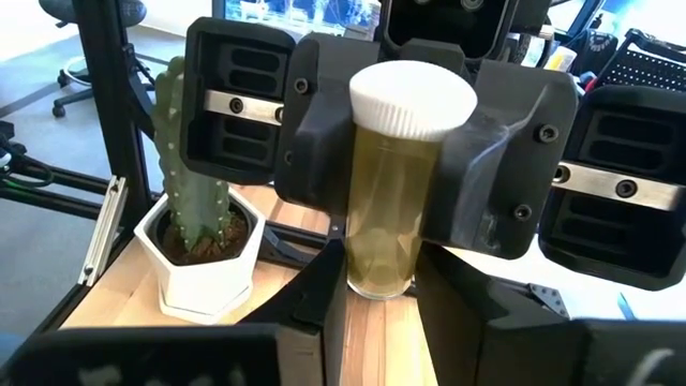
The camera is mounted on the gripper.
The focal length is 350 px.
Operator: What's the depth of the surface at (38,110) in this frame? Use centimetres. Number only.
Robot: 196
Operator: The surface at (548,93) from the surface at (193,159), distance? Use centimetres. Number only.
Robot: 12
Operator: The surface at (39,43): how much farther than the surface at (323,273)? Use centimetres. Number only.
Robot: 239
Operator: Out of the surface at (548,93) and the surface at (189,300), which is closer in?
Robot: surface at (548,93)
